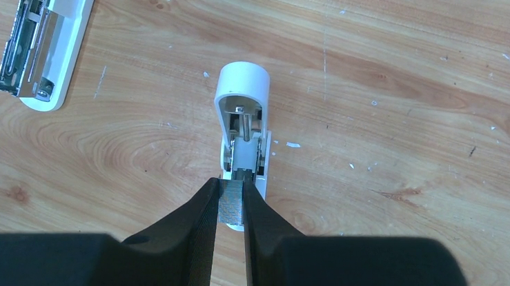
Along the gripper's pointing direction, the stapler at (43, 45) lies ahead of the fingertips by 7.3 centimetres.
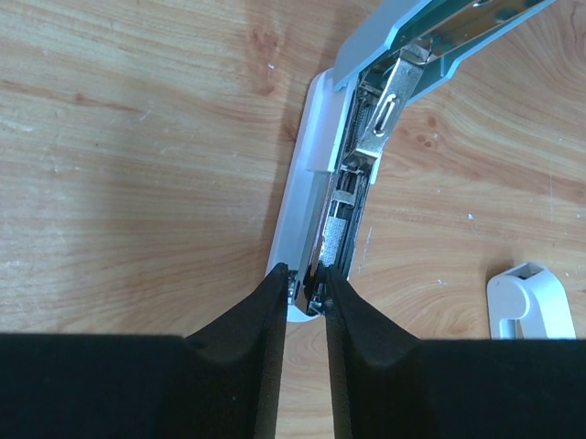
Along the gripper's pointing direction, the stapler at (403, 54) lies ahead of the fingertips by 4.5 centimetres.
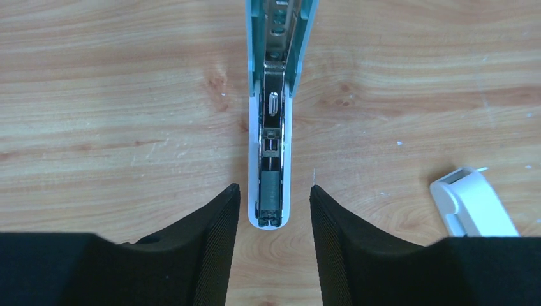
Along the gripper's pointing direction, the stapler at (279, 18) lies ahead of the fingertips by 3.5 centimetres.
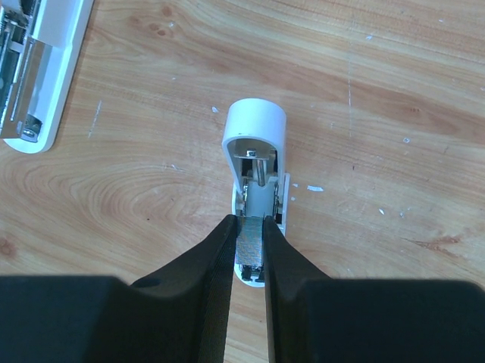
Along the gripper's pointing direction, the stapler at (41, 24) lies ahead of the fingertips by 7.5 centimetres.
